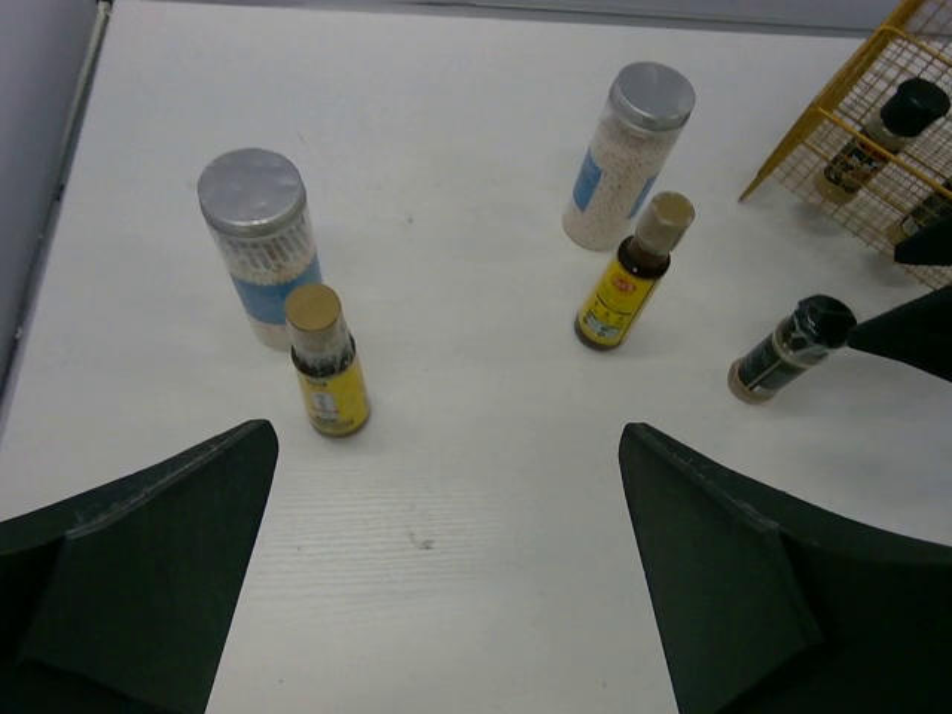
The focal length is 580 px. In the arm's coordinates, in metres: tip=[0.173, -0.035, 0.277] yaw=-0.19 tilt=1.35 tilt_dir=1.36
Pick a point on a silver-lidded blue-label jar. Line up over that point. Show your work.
Silver-lidded blue-label jar: pixel (253, 197)
Going straight down, the gripper lands at: (421, 570)
Offset right in the image: about -0.105 m
Offset up in the image: about 0.173 m
Image right, in the arm's axes = (cos(yaw), sin(yaw)) = (cos(-0.19), sin(-0.19)) = (0.982, -0.189)
Image up, in the arm's axes = (-sin(yaw), cos(yaw)) = (0.189, 0.982)
Move = offset right * image right + offset up * image up = -0.105 * (0.982, -0.189) + 0.173 * (0.189, 0.982) = (-0.070, 0.190) m
New position = tip + move = (0.173, -0.035) + (-0.070, 0.190) = (0.103, 0.155) m
Length of the move = sqrt((-0.070)^2 + 0.190^2) = 0.202 m
Lined up already (within 0.02 m)? 0.202 >= 0.02, so no
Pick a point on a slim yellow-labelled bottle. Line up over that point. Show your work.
Slim yellow-labelled bottle: pixel (629, 281)
Going straight down, the gripper lands at: (421, 570)
Offset right in the image: about 0.128 m
Offset up in the image: about 0.174 m
Image right, in the arm's axes = (cos(yaw), sin(yaw)) = (cos(-0.19), sin(-0.19)) = (0.982, -0.189)
Image up, in the arm's axes = (-sin(yaw), cos(yaw)) = (0.189, 0.982)
Move = offset right * image right + offset up * image up = 0.128 * (0.982, -0.189) + 0.174 * (0.189, 0.982) = (0.159, 0.147) m
New position = tip + move = (0.173, -0.035) + (0.159, 0.147) = (0.332, 0.112) m
Length of the move = sqrt(0.159^2 + 0.147^2) = 0.217 m
Lined up already (within 0.02 m)? 0.217 >= 0.02, so no
